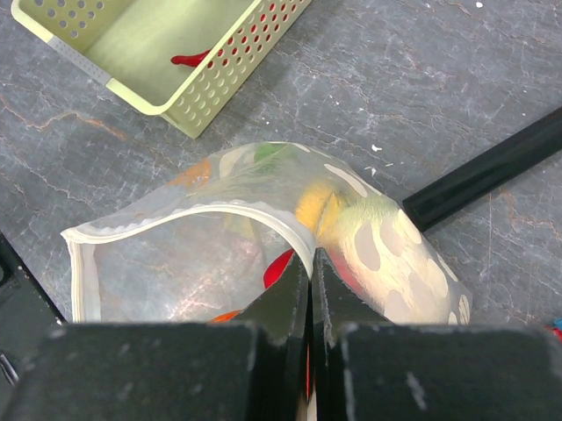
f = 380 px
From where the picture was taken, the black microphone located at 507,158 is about 13in away.
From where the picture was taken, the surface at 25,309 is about 16in away.
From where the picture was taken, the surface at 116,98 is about 18in away.
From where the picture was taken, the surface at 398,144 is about 15in away.
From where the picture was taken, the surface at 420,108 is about 15in away.
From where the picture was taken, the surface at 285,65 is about 17in away.
